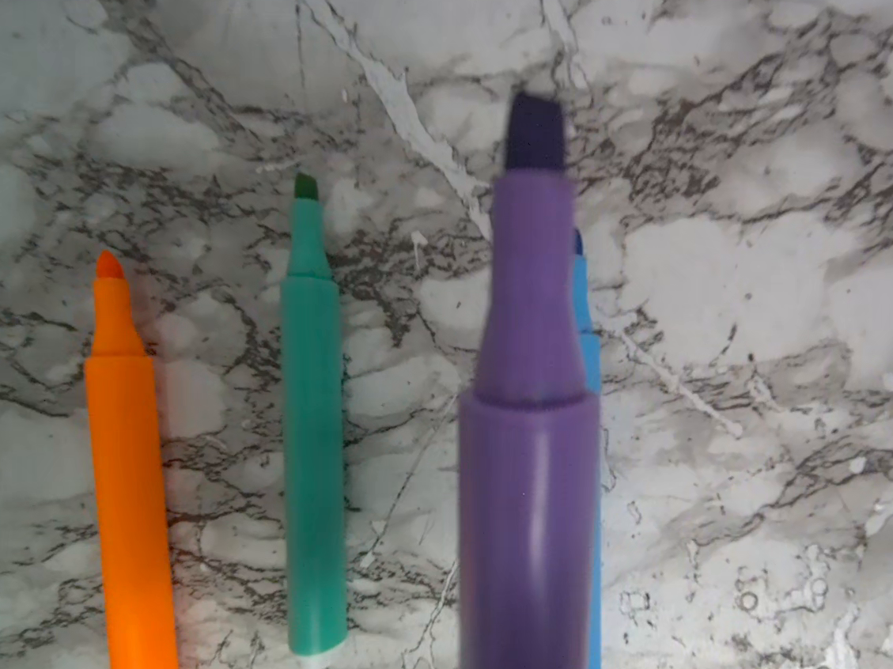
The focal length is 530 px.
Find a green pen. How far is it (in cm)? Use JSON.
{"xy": [311, 295], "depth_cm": 13.7}
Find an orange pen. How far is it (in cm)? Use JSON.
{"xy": [120, 371], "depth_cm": 13.9}
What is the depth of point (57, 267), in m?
0.149
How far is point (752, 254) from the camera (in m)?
0.147
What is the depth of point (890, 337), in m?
0.148
